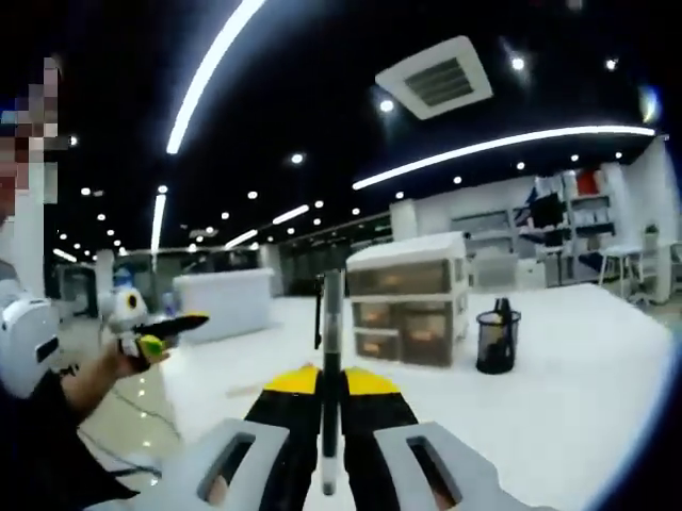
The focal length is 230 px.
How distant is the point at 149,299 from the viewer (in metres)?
4.601

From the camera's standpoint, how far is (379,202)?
5627 mm

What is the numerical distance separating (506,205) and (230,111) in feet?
17.383

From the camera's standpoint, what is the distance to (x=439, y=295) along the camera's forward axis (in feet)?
1.165

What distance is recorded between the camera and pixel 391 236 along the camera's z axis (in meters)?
5.591

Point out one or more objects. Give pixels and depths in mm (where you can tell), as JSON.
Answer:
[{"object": "slim grey pen", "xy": [330, 319], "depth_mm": 107}, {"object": "black mesh pen pot", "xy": [498, 341]}, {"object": "white desk", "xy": [577, 406]}]

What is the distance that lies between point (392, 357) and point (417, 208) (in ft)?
18.472

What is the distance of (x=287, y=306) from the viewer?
1.493m

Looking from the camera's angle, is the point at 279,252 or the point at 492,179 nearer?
the point at 492,179

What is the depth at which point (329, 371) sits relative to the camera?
100 millimetres

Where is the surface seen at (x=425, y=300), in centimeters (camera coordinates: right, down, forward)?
(15.9, 6.5, 37.3)

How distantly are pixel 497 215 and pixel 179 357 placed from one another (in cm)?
548.4

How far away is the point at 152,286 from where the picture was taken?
4.730 meters

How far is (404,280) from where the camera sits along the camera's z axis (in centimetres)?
39.8

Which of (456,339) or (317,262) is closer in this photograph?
(456,339)

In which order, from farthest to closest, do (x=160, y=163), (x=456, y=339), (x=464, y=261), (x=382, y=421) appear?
(x=160, y=163)
(x=464, y=261)
(x=456, y=339)
(x=382, y=421)

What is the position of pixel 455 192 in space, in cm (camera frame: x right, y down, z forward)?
(290.2, -174.1, 470.8)

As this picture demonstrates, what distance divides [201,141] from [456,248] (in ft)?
10.558
